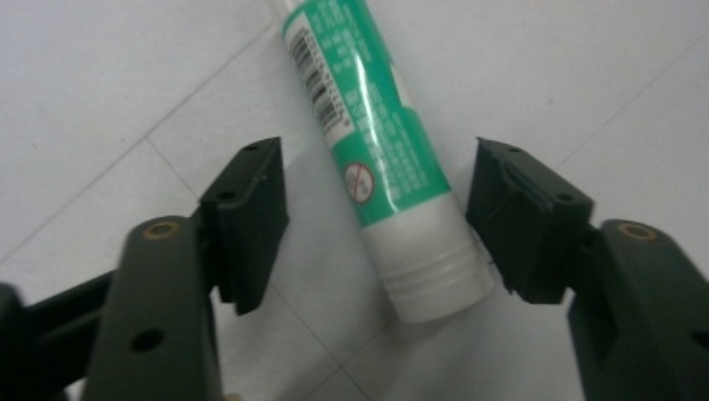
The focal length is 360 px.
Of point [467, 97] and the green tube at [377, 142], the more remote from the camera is point [467, 97].
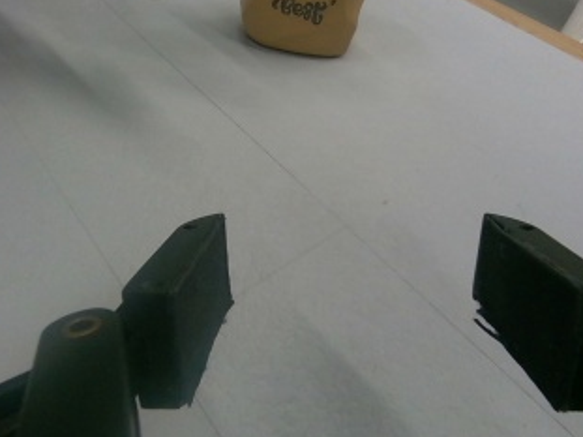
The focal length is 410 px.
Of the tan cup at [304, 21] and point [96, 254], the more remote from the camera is the tan cup at [304, 21].
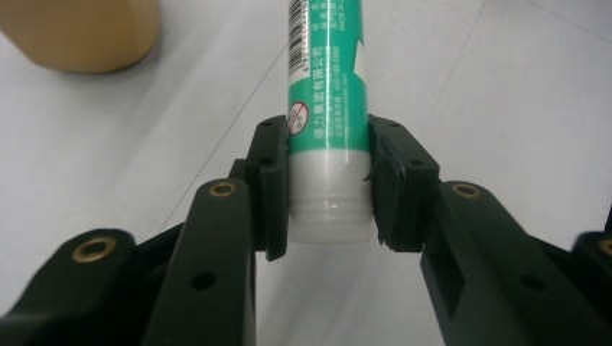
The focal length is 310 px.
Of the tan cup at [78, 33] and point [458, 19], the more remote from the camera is point [458, 19].
